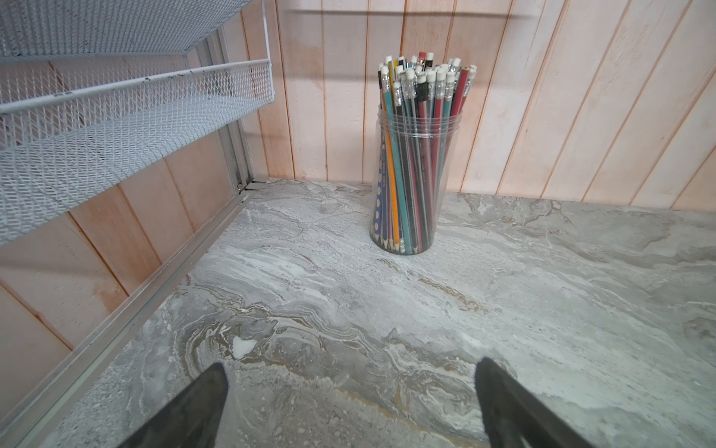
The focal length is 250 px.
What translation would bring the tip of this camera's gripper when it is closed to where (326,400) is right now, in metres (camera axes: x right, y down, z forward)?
(-0.018, 0.067, 0.092)

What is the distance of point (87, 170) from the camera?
0.14 m

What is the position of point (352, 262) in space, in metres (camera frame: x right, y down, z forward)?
(0.000, 0.037, 0.296)

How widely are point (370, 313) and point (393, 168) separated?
14.0 centimetres

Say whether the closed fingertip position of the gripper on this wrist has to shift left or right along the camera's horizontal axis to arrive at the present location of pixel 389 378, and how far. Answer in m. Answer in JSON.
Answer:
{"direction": "right", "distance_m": 0.031}

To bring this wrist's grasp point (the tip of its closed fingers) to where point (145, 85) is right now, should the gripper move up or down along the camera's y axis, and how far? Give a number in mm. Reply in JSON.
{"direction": "up", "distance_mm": 136}

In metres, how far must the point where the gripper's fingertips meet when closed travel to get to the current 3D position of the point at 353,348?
0.13

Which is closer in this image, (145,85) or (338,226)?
(145,85)

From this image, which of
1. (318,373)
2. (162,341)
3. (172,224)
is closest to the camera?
(318,373)

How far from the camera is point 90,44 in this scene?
0.705ft

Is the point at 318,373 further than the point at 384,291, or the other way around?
the point at 384,291

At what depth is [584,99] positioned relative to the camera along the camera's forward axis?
378mm

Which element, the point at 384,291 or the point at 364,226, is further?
the point at 364,226

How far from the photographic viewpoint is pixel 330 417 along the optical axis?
0.18 meters

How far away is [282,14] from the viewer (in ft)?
1.22

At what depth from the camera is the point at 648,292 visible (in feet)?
0.88

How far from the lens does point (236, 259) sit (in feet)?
0.98

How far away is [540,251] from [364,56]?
35.8 cm

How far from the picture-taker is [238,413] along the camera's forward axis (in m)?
0.18

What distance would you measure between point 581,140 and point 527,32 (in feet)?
0.60

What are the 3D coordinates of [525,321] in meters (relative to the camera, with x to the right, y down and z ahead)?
(0.166, 0.082, 0.238)

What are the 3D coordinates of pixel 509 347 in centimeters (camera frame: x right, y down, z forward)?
(13.8, 9.6, 21.9)

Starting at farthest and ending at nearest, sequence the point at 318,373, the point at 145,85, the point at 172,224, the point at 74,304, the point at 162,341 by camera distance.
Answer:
the point at 172,224 > the point at 74,304 > the point at 162,341 > the point at 318,373 > the point at 145,85

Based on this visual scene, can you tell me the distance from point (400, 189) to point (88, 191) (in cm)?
23.9

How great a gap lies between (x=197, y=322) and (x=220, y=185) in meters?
0.28

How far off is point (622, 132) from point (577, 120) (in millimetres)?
72

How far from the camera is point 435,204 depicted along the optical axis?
0.29m
